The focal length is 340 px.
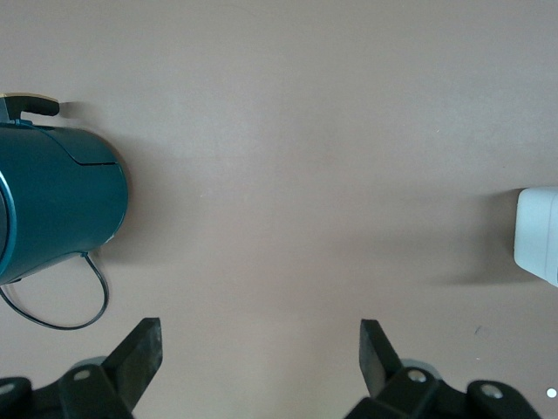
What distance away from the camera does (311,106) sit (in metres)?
0.587

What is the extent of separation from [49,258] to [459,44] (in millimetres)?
720

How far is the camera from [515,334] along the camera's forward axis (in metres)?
0.619

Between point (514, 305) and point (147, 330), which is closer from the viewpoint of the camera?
point (147, 330)

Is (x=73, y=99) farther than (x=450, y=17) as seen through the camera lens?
Yes

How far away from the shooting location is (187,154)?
61.5cm

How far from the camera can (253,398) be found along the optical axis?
0.677m

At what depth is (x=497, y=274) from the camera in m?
0.605

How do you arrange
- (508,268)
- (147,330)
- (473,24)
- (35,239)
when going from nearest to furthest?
(147,330)
(35,239)
(473,24)
(508,268)

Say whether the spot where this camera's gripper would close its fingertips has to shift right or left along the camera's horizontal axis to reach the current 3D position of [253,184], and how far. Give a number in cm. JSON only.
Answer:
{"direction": "left", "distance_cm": 4.1}

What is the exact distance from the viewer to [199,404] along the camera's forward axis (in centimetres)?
68.9

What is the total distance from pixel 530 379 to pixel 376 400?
2.446 ft

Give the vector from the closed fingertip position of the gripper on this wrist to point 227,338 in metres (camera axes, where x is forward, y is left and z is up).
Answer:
(0.497, 0.095, -0.183)

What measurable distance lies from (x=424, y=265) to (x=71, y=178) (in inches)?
23.53

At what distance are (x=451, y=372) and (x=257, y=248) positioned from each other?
439 mm

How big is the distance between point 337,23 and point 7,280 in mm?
615

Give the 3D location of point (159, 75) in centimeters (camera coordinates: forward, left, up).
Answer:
(59.9, 21.9, 24.5)

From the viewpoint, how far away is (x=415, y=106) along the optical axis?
0.575 metres

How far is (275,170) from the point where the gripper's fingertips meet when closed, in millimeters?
464

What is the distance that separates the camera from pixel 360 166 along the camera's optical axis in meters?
0.595

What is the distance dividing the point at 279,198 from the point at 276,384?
37.1 cm

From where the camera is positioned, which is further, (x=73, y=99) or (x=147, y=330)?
(x=73, y=99)

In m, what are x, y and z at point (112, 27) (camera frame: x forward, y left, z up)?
(0.593, 0.301, 0.329)

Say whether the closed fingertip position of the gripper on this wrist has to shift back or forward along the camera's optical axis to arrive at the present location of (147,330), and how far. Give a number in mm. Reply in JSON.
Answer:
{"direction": "back", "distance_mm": 26}

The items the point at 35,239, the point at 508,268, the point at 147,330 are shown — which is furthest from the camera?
the point at 508,268

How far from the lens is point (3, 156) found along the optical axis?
1.311 feet

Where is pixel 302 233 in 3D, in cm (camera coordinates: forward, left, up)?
(62.0, -3.9, -3.7)
